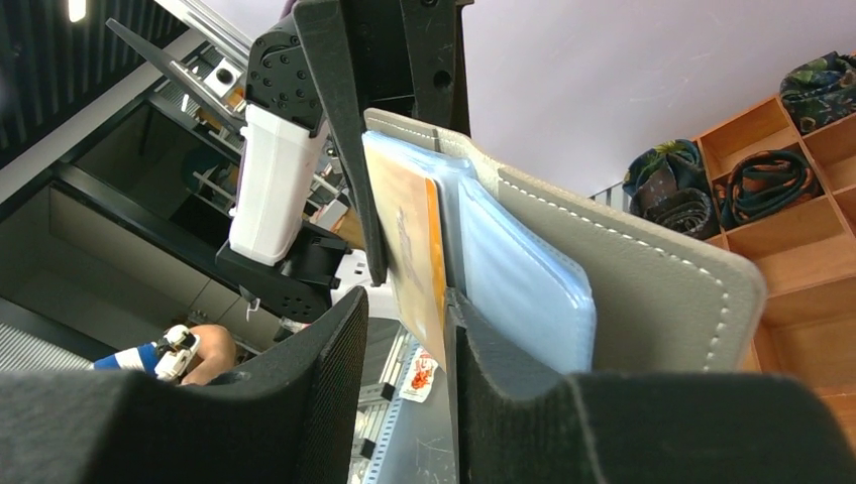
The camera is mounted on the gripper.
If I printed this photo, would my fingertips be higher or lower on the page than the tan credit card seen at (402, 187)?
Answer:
lower
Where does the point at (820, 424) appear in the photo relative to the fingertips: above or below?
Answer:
below
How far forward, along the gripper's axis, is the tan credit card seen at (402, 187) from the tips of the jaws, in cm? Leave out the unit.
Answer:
2.7
